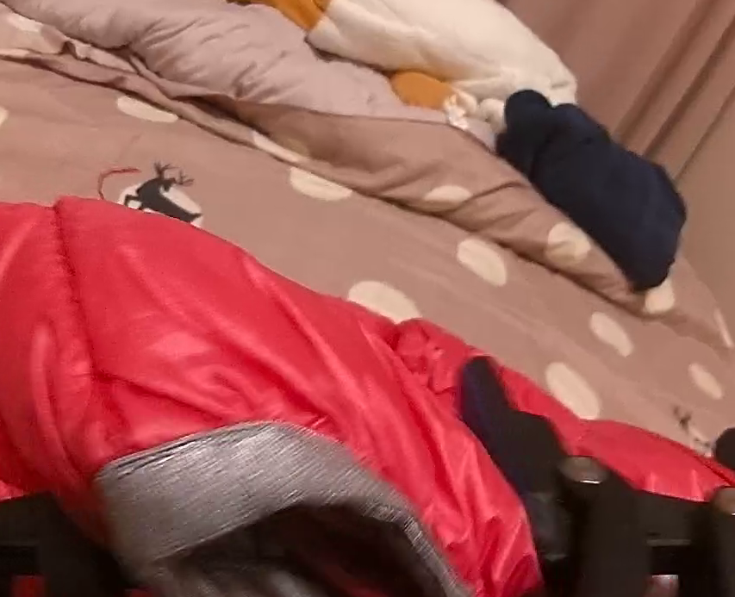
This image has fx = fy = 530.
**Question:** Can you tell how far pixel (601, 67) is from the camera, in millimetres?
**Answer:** about 1176 mm

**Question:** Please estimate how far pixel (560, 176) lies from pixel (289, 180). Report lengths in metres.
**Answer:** about 0.33 m

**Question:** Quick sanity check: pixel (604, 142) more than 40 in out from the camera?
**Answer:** no

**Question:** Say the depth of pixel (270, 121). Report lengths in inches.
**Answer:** about 20 in

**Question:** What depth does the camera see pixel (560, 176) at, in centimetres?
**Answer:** about 61 cm

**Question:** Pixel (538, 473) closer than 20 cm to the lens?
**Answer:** yes

